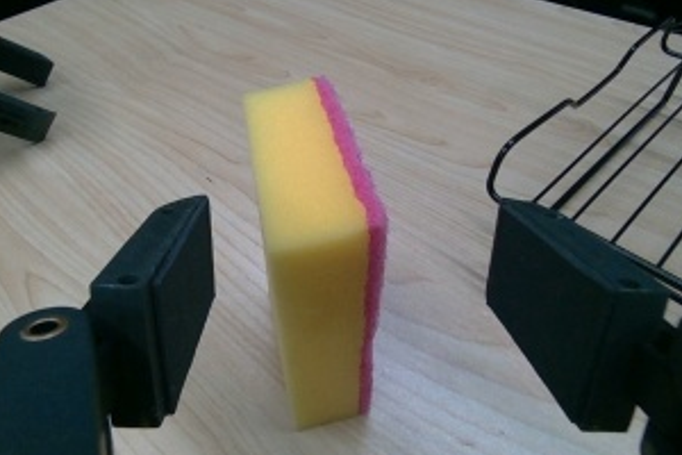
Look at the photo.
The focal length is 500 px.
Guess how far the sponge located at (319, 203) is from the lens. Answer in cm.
12.1 cm from the camera.
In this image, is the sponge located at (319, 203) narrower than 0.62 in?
no
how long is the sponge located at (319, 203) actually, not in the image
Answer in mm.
Looks like 124 mm.
